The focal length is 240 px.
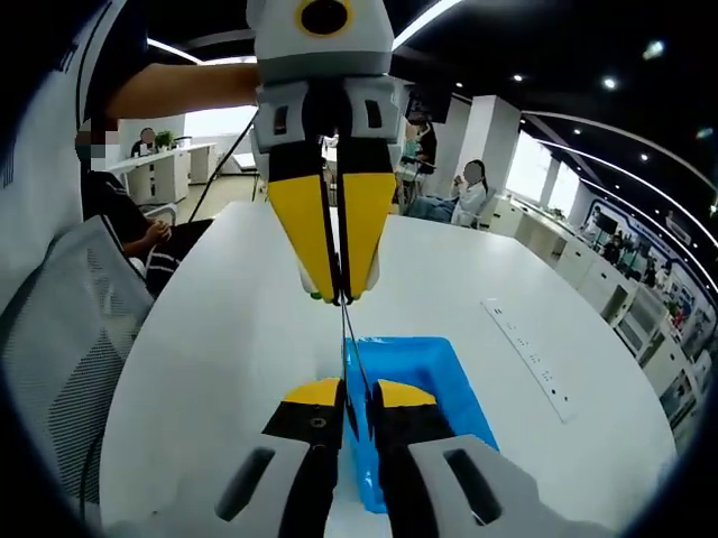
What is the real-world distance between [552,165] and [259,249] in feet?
19.993

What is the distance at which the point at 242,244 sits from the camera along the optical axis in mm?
436

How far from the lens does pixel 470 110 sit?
3.417 m

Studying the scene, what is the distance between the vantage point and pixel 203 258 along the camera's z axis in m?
0.370

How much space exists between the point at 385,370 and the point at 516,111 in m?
4.744

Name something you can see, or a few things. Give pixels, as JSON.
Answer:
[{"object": "thin tweezers", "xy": [344, 335]}]

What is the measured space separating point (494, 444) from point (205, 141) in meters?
5.013

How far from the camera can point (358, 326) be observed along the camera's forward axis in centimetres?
31.8

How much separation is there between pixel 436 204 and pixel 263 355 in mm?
2141

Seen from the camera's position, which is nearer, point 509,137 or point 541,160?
point 509,137

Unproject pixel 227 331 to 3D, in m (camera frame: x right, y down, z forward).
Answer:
(-0.167, 0.071, 0.257)

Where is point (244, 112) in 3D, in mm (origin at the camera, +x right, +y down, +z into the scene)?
(-2079, -2866, 3114)

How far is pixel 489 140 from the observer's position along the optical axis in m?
3.084

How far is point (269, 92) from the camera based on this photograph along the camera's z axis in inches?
3.86

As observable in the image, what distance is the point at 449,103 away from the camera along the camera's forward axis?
4.315 ft

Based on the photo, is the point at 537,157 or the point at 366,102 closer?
the point at 366,102

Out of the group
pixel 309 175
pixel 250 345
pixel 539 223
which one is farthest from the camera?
pixel 539 223

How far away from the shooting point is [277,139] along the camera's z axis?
3.49 inches
